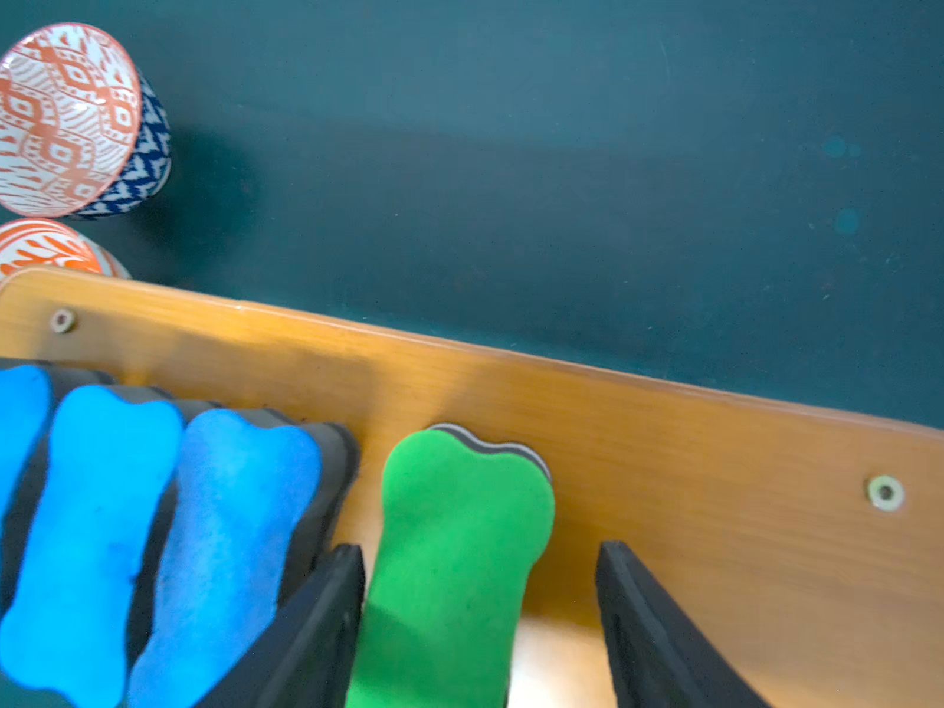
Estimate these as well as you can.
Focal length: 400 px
camera to the orange-patterned bowl at pixel (27, 242) distance pls
In cm, please. Answer: roughly 25.3 cm
Find the left/right offset of the orange-patterned bowl at pixel (27, 242) relative to the tips of the gripper. In cm, please. Answer: 28.5 cm to the left
How far up or down in the gripper frame must the TCP shift to be aligned with the orange-patterned bowl at pixel (27, 242) (cm)? Answer: 3.2 cm up
